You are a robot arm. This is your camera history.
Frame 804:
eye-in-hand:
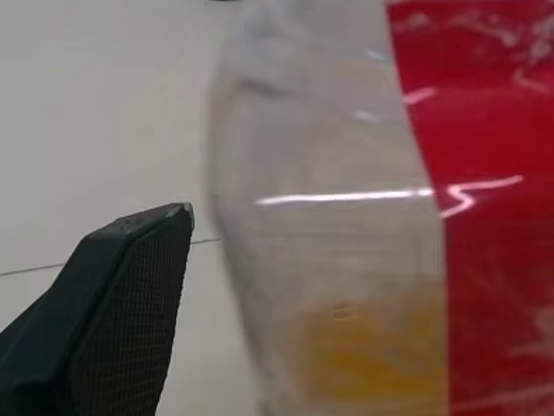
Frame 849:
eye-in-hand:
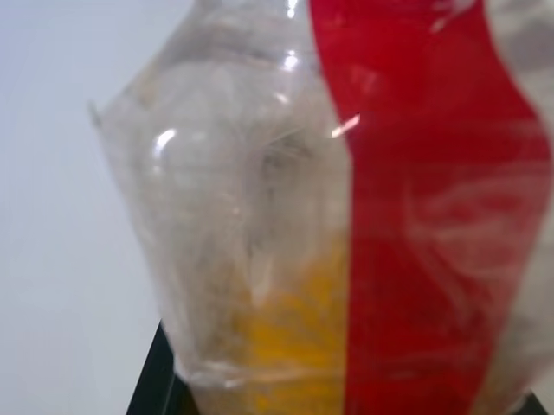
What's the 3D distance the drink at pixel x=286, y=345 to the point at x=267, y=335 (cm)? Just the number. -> 0.5
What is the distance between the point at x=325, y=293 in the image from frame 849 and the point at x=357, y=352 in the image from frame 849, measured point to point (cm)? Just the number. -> 3.3
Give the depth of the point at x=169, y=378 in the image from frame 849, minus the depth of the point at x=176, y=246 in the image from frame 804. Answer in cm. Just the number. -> -3.3
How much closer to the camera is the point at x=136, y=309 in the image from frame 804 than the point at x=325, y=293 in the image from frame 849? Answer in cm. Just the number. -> 3.6
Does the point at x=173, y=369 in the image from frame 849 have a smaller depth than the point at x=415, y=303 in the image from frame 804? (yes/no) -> yes
